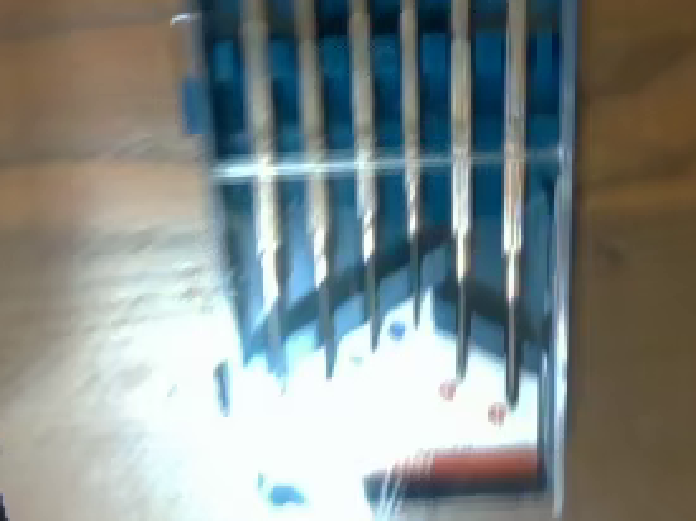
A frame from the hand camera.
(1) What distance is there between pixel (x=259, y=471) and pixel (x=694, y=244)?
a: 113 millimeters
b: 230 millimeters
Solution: a
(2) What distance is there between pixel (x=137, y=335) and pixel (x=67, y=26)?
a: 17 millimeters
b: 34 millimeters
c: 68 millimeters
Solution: c
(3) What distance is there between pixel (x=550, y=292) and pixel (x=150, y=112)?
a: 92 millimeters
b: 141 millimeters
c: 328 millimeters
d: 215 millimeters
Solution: a
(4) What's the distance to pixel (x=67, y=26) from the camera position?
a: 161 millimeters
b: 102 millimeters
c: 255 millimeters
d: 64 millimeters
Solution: a
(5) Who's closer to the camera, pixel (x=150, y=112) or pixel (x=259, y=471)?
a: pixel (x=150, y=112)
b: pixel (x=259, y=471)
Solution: a
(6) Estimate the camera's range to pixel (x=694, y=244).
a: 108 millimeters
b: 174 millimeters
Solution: b
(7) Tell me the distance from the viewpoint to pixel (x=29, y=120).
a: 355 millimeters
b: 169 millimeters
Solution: b
